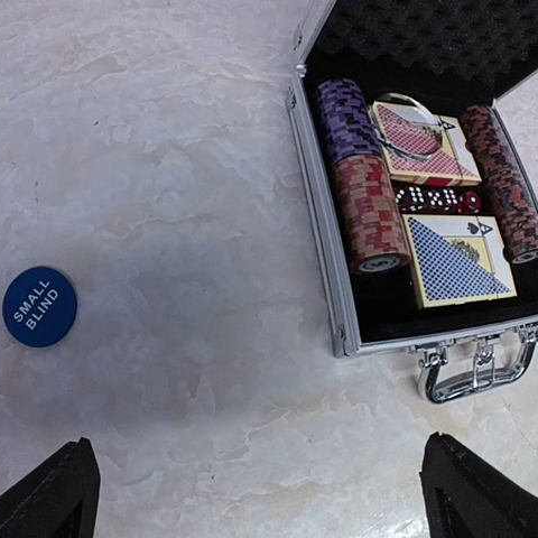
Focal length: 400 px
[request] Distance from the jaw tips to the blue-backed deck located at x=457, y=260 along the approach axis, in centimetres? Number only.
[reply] 15.9
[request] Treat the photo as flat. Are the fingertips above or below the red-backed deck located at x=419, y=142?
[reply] below
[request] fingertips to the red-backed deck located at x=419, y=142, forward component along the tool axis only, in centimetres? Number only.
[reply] 21.9
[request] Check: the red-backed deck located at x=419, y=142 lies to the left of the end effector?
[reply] no
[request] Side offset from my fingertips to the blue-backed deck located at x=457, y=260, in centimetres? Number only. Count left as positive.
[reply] -13.8
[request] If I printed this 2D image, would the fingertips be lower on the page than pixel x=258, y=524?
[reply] no
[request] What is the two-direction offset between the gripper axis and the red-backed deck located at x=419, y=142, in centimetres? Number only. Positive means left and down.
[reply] (-12.4, -5.4)
